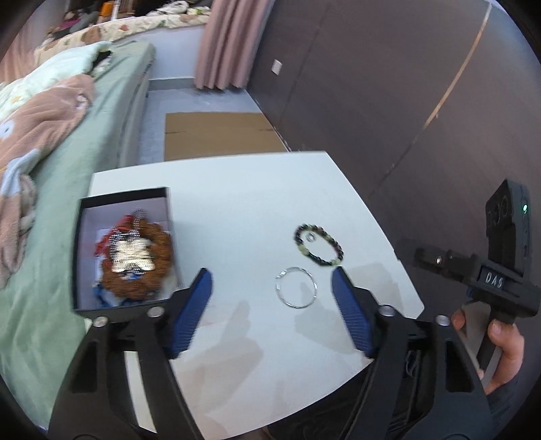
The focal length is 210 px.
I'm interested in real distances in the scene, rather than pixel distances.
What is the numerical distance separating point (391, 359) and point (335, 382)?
195 mm

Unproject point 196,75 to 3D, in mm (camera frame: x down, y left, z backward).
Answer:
(-1077, 566, -1247)

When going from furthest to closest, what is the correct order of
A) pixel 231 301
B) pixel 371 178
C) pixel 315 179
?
1. pixel 371 178
2. pixel 315 179
3. pixel 231 301

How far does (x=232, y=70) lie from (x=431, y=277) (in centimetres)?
180.5

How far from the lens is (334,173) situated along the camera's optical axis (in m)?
0.388

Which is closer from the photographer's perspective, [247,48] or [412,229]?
[412,229]

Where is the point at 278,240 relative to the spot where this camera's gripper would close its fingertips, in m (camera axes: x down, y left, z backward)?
(-0.004, -0.010, -0.137)

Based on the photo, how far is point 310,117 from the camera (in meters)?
0.966

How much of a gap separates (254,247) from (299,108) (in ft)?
3.348

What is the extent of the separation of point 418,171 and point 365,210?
1.260 feet

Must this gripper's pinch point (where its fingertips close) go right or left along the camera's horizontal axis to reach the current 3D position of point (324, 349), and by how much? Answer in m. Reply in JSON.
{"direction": "right", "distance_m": 0.061}

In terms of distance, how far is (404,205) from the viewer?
1.990ft

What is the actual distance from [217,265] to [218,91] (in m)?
1.714

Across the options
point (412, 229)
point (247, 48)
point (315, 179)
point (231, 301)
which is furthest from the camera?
point (247, 48)

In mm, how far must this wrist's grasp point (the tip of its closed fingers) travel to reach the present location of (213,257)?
118

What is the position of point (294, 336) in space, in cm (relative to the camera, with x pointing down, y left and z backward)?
(13.0, -2.6, -19.9)

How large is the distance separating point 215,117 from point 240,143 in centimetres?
32.1

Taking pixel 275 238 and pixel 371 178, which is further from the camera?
pixel 371 178

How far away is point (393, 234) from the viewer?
661 millimetres

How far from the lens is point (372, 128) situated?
667 millimetres

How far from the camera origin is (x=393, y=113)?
0.569 meters

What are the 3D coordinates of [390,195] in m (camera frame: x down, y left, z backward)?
(-0.079, -0.427, -0.655)

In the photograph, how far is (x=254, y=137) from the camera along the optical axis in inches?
46.53

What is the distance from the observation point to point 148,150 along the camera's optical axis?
894mm

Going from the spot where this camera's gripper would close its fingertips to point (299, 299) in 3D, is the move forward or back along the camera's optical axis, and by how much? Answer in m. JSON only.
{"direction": "forward", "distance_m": 0.097}

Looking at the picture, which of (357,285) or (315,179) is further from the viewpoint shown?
(315,179)

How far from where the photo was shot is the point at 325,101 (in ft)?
2.799
